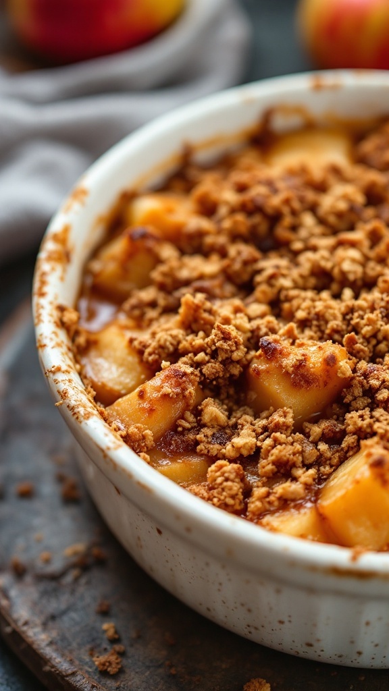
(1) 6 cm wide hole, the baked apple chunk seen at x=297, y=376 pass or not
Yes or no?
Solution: Yes
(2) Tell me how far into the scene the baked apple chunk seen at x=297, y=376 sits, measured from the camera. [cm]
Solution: 35.3
